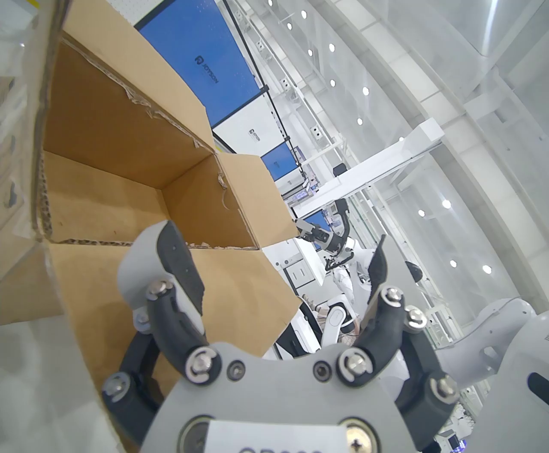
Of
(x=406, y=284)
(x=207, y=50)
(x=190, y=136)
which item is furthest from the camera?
(x=207, y=50)

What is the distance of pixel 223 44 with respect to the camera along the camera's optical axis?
6.917 feet

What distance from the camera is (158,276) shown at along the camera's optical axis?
0.082 metres

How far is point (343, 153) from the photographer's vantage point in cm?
624.9

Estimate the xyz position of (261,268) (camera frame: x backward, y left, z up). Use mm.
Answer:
(-327, 29, -67)

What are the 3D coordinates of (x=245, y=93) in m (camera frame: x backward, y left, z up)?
(-2.797, 0.487, 1.857)

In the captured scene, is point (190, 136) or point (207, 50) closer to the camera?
point (190, 136)

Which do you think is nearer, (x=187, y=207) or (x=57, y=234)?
(x=57, y=234)

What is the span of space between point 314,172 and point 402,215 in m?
3.011

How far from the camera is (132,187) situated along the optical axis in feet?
1.261

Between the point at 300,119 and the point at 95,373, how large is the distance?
22.520 ft

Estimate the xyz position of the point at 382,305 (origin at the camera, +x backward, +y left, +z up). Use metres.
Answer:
(-0.077, -0.039, -0.030)

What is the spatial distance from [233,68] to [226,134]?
1084 mm

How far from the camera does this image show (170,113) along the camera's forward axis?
31.3cm

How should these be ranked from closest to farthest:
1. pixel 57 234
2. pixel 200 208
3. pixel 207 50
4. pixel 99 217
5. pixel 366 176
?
pixel 57 234 → pixel 99 217 → pixel 200 208 → pixel 207 50 → pixel 366 176

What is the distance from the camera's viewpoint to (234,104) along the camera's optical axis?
2.891 meters

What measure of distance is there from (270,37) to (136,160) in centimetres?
768.6

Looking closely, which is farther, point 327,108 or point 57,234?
point 327,108

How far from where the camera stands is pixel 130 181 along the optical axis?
38.6cm

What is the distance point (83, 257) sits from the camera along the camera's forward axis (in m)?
0.108

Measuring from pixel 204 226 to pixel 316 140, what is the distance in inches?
255.44

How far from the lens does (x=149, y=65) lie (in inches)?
11.48

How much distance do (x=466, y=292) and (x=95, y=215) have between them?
7.619 meters
